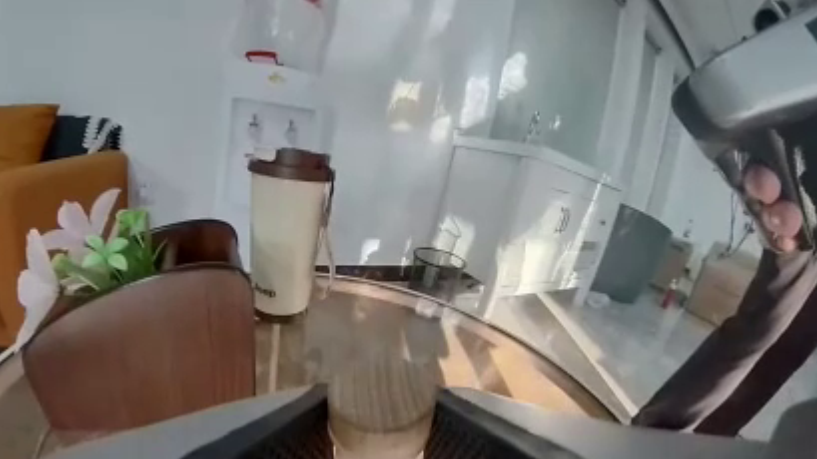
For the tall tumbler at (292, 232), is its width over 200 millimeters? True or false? False
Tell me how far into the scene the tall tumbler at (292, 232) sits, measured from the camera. About 11.5 inches
